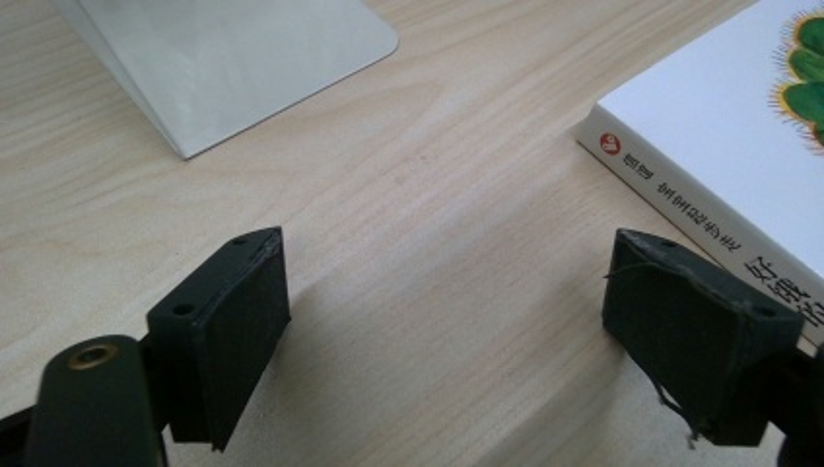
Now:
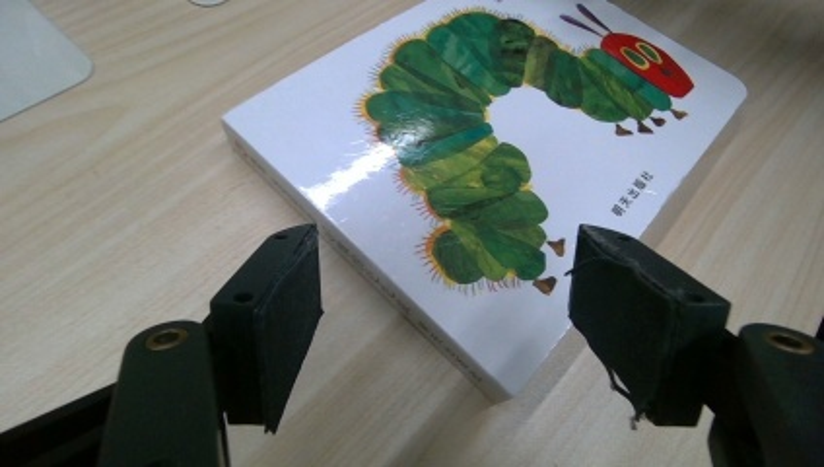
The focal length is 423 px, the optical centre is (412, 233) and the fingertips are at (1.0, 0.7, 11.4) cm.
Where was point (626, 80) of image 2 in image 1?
out of view
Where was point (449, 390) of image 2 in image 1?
out of view
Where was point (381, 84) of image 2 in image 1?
[796, 73]
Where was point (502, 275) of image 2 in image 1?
out of view
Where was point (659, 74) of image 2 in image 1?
out of view
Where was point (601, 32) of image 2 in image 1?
out of view
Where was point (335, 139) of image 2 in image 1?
[760, 142]
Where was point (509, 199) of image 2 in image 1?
out of view
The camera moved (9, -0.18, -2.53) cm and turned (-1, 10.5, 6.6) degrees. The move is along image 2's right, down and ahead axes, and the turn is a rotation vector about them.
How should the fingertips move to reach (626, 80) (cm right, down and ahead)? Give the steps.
Same point in image 1: out of view, so can't triangulate
Depth by eye: about 17.9 cm
Right of the camera = (x - centre x) * depth / focal length = (626 - 412) * 17.9 / 423 = 9.1 cm
Down from the camera = (y - centre y) * depth / focal length = (80 - 233) * 17.9 / 423 = -6.5 cm
Offset = (right, down, depth) - fingertips = (9.1, -6.5, 17.9) - (1.0, 0.7, 11.4) = (8.1, -7.2, 6.5) cm
Would the fingertips close on that exact spot? no
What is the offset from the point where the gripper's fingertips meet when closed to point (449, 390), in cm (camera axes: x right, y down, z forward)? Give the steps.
Same point in image 1: out of view, so can't triangulate
Depth by eye: about 12.7 cm
Right of the camera = (x - centre x) * depth / focal length = (449 - 412) * 12.7 / 423 = 1.1 cm
Down from the camera = (y - centre y) * depth / focal length = (390 - 233) * 12.7 / 423 = 4.7 cm
Offset = (right, down, depth) - fingertips = (1.1, 4.7, 12.7) - (1.0, 0.7, 11.4) = (0.1, 4.0, 1.3) cm
Would the fingertips close on that exact spot? no
